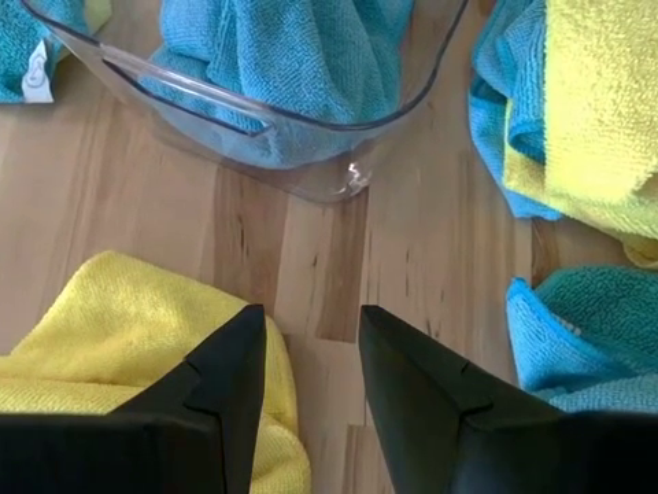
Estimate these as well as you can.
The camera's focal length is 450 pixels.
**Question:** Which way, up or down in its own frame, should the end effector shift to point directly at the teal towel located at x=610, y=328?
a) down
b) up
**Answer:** a

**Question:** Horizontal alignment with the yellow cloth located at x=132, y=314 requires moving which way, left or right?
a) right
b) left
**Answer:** b

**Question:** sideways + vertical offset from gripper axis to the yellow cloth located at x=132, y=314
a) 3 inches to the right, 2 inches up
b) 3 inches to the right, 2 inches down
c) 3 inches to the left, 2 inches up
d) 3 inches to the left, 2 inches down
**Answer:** d

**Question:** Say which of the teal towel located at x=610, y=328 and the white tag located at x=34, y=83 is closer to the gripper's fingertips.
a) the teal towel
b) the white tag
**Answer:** a

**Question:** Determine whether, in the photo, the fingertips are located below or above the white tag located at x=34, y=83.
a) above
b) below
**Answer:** b

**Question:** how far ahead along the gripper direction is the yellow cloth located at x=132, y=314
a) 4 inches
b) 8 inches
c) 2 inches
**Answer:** a

